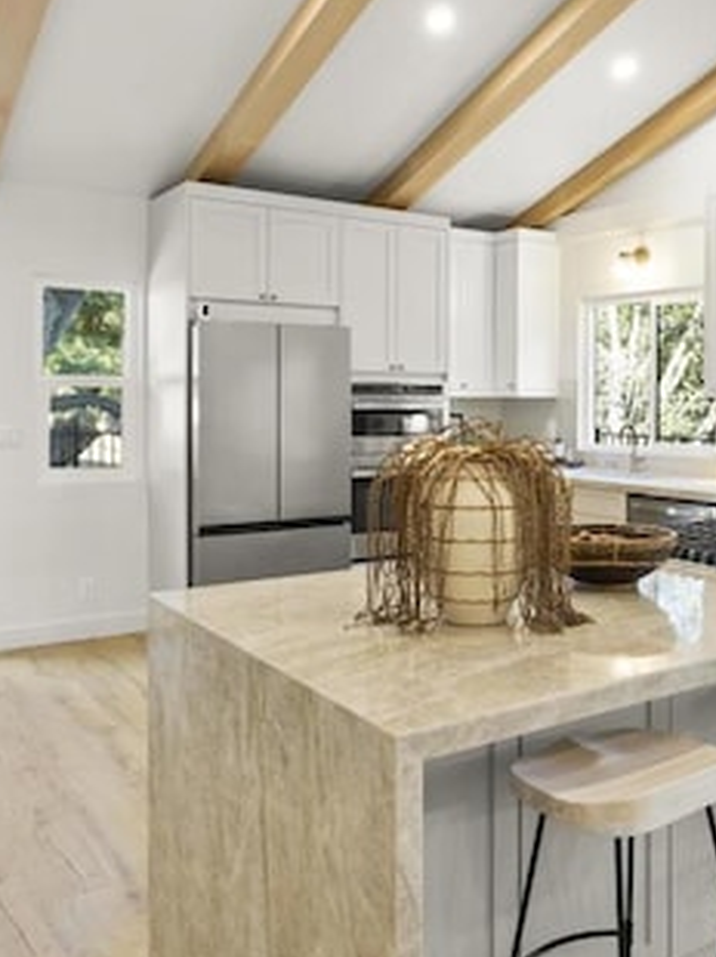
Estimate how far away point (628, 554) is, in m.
2.16
